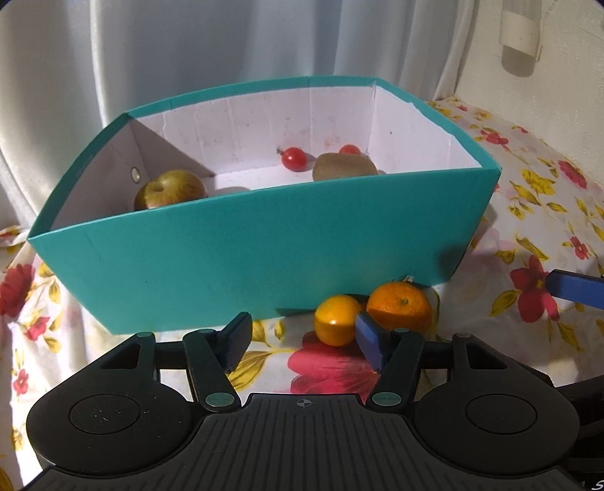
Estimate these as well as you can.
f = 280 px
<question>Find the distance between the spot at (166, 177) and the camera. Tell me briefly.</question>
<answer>Estimated at 22.3 centimetres.</answer>
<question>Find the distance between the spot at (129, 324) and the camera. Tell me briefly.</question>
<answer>Estimated at 17.3 centimetres.</answer>
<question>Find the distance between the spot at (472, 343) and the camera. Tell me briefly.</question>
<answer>Estimated at 8.2 centimetres.</answer>
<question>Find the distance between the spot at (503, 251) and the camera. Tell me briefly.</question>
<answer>Estimated at 22.7 centimetres.</answer>
